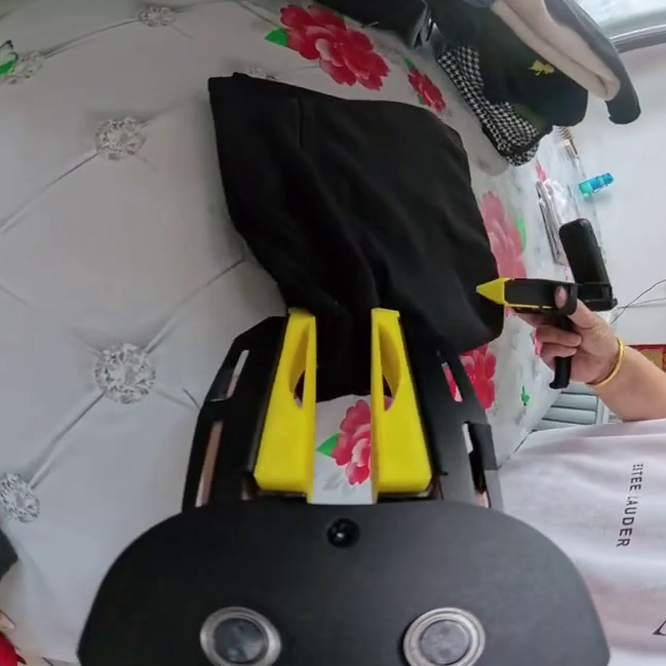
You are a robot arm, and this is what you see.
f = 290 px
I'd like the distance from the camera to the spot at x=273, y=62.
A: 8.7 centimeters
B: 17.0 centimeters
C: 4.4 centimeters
B: 17.0 centimeters
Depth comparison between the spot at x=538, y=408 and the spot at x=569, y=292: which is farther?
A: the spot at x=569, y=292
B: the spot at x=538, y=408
B: the spot at x=538, y=408
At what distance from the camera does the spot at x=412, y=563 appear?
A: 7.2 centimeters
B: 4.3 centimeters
B: 4.3 centimeters
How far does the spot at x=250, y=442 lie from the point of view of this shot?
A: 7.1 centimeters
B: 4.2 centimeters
A: 7.1 centimeters
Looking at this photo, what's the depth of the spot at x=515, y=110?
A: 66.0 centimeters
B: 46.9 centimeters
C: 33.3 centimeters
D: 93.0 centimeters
C: 33.3 centimeters
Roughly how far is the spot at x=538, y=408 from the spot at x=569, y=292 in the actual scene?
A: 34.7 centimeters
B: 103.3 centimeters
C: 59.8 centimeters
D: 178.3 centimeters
A: 34.7 centimeters
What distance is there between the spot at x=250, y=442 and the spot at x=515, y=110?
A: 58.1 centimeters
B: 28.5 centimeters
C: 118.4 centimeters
A: 58.1 centimeters
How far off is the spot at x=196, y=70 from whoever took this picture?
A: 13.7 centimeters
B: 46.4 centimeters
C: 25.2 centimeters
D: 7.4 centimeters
A: 13.7 centimeters
